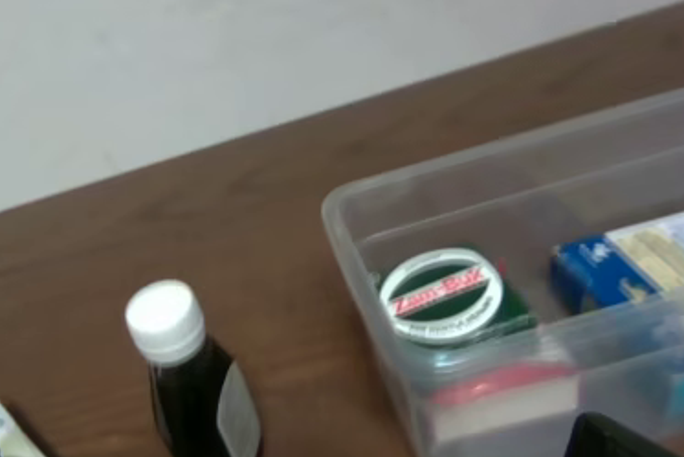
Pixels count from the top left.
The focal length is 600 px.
<question>Is the claim 'the bottle @ <204, 408> is not on the right side of the photo' correct? Answer in JSON.</question>
<answer>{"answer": "yes"}</answer>
<question>To keep clear of the white cap @ <164, 314>, which way should the gripper head, right or left, from the camera's view? Answer in JSON.</question>
<answer>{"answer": "right"}</answer>
